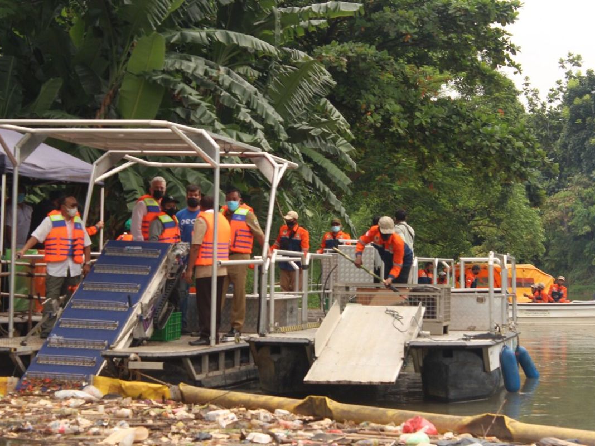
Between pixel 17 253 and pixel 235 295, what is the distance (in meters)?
2.97

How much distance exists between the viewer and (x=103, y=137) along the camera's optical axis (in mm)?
12969

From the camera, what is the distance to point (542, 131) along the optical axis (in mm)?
58669

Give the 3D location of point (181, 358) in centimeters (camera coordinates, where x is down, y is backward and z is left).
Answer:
(155, -1147, 132)

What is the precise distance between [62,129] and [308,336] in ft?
12.8

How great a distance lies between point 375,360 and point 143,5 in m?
8.23

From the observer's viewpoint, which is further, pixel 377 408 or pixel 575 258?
pixel 575 258

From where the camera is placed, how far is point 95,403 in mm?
10423

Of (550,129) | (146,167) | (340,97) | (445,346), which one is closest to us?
(445,346)

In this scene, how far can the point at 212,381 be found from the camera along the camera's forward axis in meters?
12.0

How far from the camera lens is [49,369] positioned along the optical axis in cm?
1129

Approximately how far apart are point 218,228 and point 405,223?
13.5 ft

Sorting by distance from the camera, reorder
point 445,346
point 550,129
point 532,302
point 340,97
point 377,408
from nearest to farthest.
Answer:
point 377,408
point 445,346
point 340,97
point 532,302
point 550,129

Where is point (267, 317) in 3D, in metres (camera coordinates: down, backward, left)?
(1.26, -13.37, 0.40)

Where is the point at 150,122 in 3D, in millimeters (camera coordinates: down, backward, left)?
(-1130, -11300, 1653)

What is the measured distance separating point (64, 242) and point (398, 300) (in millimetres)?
4302

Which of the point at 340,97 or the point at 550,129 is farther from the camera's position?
the point at 550,129

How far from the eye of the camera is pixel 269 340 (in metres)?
12.1

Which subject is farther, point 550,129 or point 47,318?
point 550,129

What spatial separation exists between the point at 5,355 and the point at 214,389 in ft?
8.29

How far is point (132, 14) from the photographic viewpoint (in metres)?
17.1

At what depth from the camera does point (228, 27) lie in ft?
65.6

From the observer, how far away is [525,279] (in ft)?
116
